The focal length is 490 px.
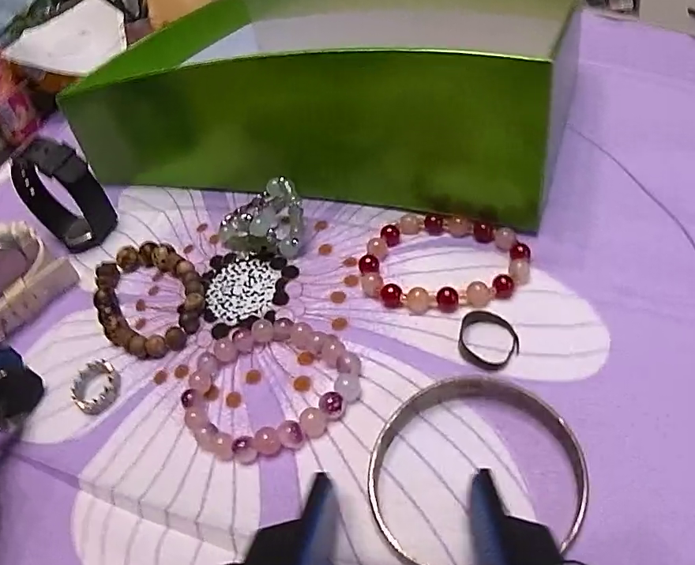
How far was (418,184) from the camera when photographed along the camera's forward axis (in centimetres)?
19.4

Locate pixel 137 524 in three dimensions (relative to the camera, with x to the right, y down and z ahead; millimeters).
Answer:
(-69, 73, 130)

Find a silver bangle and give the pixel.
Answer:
[382, 481]

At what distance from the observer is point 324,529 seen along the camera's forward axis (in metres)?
0.102

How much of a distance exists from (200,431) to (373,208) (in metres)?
0.120

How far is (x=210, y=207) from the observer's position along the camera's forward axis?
0.795 feet

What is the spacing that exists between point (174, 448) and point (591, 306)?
0.497 ft

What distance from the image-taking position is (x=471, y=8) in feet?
0.998

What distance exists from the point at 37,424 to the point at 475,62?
0.698 feet

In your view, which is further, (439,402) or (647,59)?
(647,59)

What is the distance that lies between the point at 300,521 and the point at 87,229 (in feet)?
0.726

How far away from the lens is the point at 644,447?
0.382ft

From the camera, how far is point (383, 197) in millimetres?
207

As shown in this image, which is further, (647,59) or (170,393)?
(647,59)

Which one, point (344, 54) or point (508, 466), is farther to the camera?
point (344, 54)

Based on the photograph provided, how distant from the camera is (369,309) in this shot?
174mm

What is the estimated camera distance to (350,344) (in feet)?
0.538

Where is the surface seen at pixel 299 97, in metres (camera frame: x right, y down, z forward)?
(-0.020, -0.075, 0.186)
